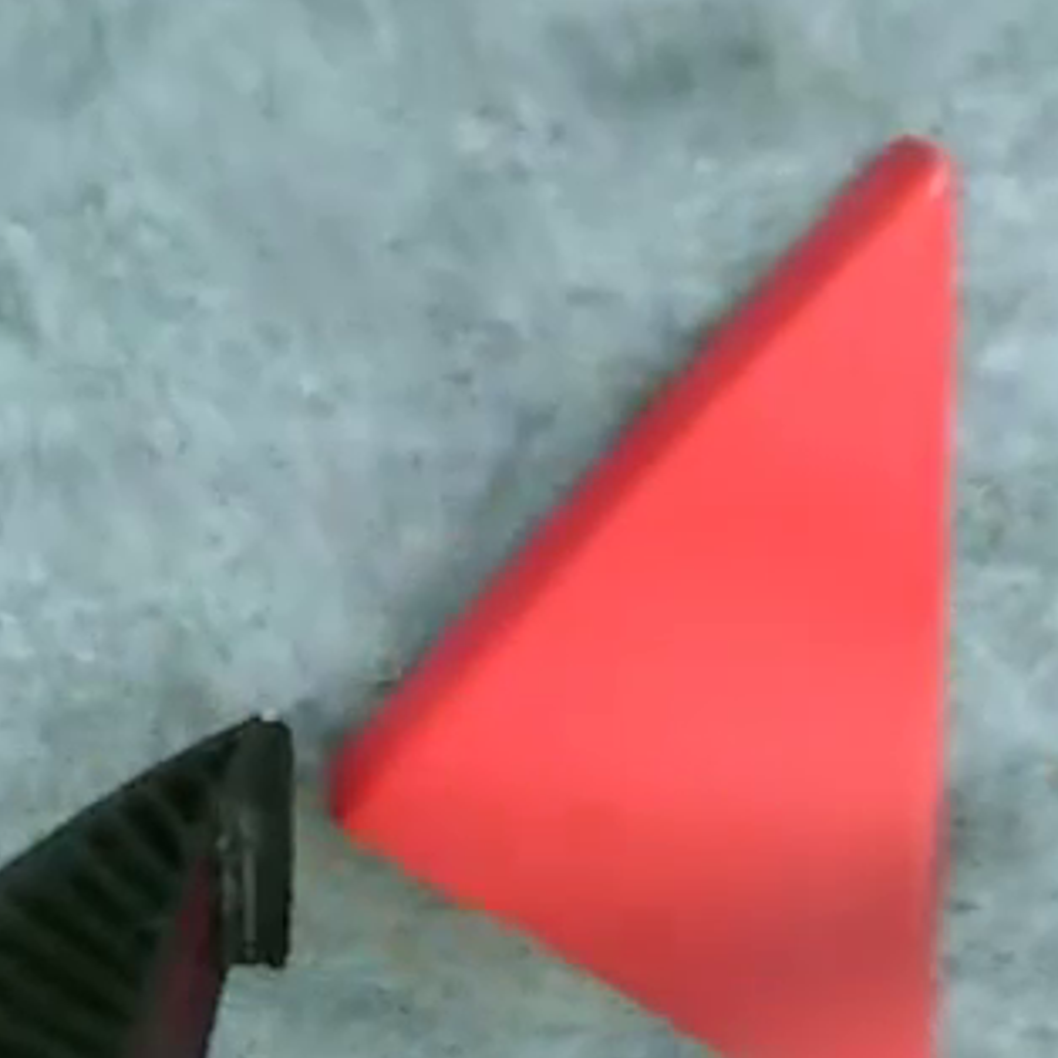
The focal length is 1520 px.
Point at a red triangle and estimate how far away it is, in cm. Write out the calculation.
Position in the image: (662, 756)
Endpoints: (443, 637), (942, 651)
Size in the image = √((942 - 443)² + (651 - 637)²) = 499 px
Real size ≈ 4.0 cm
Depth = focal length · real size / size in the image = 1520 · 4.0 / 499 = 12.2 cm
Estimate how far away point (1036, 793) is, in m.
0.137
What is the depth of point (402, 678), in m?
0.132
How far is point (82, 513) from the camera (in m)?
0.125
